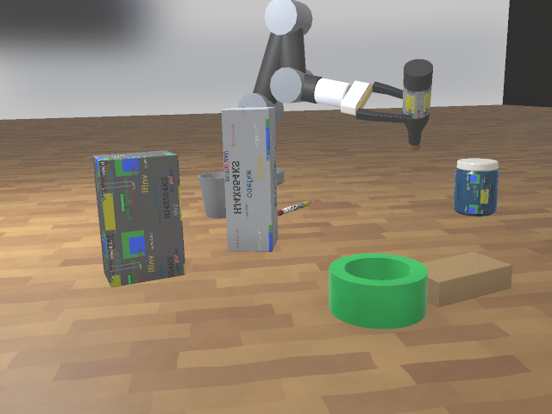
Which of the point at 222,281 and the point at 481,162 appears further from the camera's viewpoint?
the point at 481,162

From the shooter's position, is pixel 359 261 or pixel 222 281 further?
pixel 222 281

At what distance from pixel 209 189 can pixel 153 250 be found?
0.34 meters

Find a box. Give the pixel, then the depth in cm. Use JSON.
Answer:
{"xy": [465, 278], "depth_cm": 62.1}

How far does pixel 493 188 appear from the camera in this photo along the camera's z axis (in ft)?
3.30

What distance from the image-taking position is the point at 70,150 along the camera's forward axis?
7.583 ft

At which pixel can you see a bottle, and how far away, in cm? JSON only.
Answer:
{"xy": [417, 98], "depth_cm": 114.9}

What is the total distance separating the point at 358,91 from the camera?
1.26 m

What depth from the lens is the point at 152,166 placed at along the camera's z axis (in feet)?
2.27

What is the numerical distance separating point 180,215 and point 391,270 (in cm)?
28.5

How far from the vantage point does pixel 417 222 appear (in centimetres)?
98.2

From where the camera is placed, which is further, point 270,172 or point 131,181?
point 270,172

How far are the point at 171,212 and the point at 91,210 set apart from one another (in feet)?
1.67

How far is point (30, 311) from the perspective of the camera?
0.63m

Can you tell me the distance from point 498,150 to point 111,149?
1562 millimetres

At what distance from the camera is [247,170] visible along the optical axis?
0.81 m

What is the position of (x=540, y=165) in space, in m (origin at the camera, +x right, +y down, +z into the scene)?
(0.798, -0.126, 1.611)

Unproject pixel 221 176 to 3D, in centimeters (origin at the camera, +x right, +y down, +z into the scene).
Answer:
(-11.2, -6.2, 109.5)

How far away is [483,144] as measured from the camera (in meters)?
2.17

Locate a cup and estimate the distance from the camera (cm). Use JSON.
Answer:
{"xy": [213, 194], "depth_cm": 103.4}
